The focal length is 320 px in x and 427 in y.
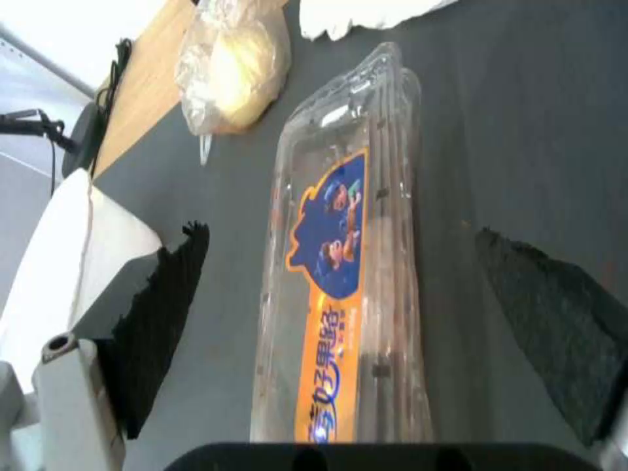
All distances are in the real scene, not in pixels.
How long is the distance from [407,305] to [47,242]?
438mm

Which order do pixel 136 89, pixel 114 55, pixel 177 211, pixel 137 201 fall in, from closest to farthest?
1. pixel 177 211
2. pixel 137 201
3. pixel 136 89
4. pixel 114 55

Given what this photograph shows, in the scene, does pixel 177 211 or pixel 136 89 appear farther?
pixel 136 89

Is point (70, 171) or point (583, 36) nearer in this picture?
point (583, 36)

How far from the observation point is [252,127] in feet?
1.046

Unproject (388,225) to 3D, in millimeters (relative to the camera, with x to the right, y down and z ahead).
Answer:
(36, -3, 155)

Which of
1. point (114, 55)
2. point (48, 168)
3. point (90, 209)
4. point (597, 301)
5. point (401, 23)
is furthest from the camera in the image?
point (48, 168)

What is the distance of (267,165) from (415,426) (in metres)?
0.209

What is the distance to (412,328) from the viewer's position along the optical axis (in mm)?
140

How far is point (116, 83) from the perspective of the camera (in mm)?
708

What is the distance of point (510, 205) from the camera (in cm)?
16.2

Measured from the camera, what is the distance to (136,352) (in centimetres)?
7.5

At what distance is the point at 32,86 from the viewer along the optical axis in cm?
78.1

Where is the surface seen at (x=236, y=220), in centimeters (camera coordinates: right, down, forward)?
(-7.3, -1.0, 29.6)

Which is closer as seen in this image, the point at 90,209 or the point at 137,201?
the point at 90,209

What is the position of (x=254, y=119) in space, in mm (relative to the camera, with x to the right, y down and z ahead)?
(-60, -84, 309)

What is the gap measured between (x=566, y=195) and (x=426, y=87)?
9.6 cm

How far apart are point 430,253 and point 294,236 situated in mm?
79

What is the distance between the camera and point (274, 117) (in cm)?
30.2

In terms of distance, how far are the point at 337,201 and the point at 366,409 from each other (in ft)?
0.273

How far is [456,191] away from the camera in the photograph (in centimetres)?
18.0

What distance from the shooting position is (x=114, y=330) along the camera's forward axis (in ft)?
0.230

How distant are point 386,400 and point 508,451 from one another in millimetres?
89
